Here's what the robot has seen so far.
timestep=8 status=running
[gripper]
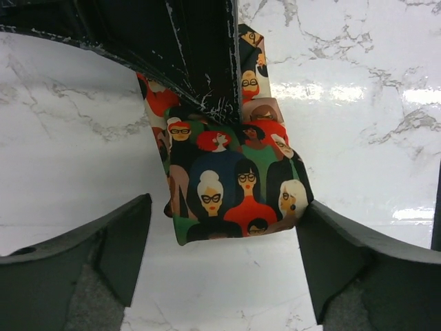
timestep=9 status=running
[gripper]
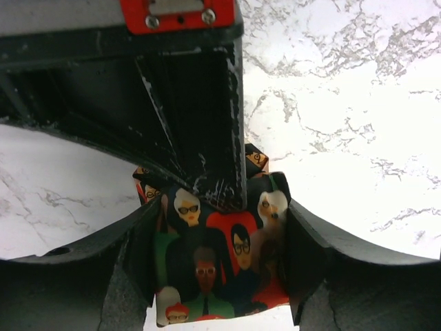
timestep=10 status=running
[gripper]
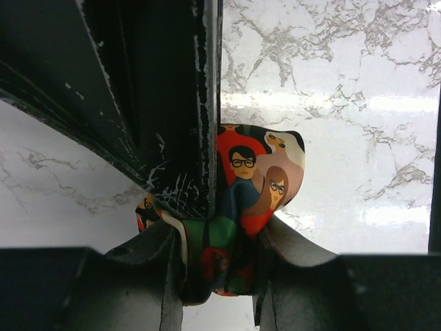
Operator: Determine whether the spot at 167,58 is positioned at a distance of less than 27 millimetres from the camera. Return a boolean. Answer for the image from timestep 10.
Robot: False
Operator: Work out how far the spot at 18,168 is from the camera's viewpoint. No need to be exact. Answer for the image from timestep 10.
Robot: I'd estimate 143 millimetres.
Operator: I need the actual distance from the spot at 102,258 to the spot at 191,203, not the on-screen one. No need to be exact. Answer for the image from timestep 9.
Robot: They're about 53 millimetres apart.
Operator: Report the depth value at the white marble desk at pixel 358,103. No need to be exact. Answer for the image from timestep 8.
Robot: Close to 176 millimetres.
